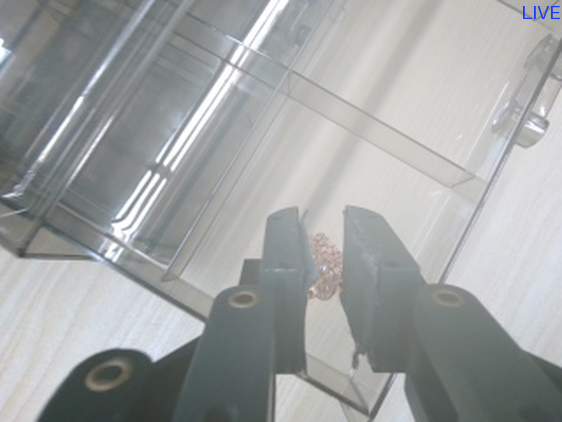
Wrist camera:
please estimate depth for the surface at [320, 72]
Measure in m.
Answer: 0.206 metres
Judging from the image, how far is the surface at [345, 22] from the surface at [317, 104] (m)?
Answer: 0.051 metres
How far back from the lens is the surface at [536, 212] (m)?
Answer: 0.187 metres
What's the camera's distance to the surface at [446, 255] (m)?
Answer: 0.186 metres
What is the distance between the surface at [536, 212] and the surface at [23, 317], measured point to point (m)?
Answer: 0.265 metres
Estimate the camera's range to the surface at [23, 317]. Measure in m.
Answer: 0.195 metres
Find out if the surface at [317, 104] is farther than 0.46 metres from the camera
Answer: no
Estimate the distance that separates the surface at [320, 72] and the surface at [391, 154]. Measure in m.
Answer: 0.058 metres
